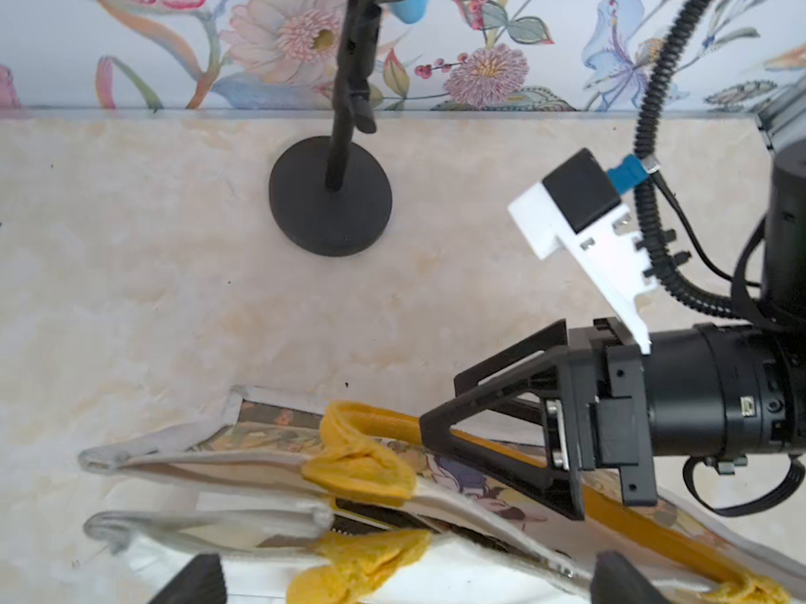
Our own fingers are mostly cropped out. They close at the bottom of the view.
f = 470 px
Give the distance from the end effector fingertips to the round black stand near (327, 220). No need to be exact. 35 cm
